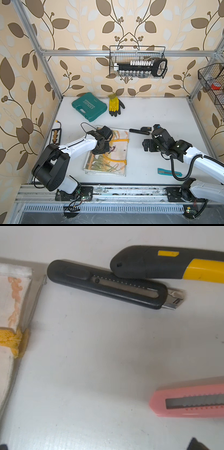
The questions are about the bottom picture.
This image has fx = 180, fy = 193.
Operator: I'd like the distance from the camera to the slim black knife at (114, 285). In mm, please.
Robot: 214 mm
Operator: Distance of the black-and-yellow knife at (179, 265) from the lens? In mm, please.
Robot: 198 mm
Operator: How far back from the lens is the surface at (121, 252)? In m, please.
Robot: 0.211 m
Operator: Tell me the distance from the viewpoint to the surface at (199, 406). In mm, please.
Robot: 182 mm
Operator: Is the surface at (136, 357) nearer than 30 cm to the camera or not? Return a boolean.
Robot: True
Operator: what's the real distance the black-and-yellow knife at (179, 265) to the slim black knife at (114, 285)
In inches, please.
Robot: 2.7 in
